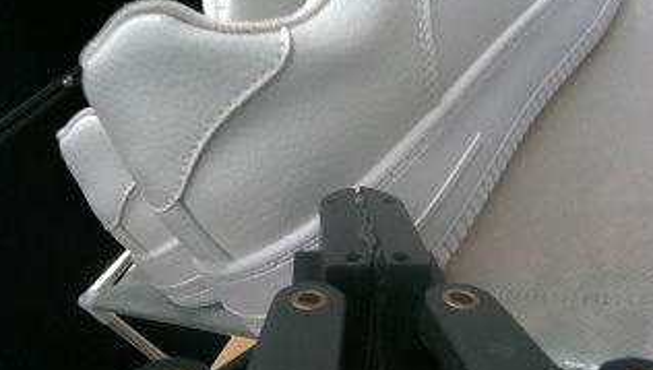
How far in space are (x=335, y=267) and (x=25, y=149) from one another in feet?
3.822

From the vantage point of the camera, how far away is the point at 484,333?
0.063 m

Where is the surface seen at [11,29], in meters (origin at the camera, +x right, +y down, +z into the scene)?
(-0.720, -0.354, 1.017)

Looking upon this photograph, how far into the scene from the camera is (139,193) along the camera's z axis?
172 millimetres

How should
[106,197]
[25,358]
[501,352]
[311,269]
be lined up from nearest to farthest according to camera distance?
[501,352], [311,269], [106,197], [25,358]

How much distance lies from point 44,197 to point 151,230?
105.1cm

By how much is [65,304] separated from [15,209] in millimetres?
258

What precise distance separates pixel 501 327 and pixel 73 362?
50.43 inches

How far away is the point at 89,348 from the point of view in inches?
43.58

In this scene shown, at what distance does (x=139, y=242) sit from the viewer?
185mm

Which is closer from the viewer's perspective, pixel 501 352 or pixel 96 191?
pixel 501 352

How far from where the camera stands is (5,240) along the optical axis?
0.995 metres

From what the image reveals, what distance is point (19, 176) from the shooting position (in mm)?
1007

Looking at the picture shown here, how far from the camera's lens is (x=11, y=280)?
1.006 meters

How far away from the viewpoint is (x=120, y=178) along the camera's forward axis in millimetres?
172

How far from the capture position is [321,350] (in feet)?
0.195

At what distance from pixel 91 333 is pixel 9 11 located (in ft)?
2.596

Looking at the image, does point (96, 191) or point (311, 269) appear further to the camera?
point (96, 191)

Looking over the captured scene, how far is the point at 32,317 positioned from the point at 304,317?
48.27 inches

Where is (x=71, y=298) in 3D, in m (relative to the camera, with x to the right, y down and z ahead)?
(-0.631, 0.282, 1.086)

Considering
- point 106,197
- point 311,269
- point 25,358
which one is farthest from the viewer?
point 25,358

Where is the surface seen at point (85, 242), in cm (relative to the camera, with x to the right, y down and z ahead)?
(-60.4, 14.6, 110.8)
